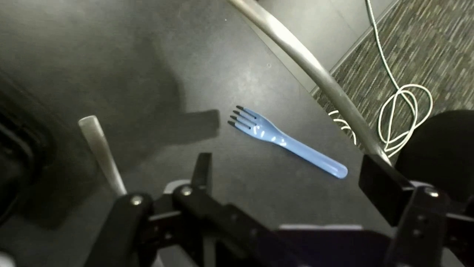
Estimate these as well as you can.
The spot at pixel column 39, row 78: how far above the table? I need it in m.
0.000
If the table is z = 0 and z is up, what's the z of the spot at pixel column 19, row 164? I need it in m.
0.066
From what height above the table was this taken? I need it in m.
0.299
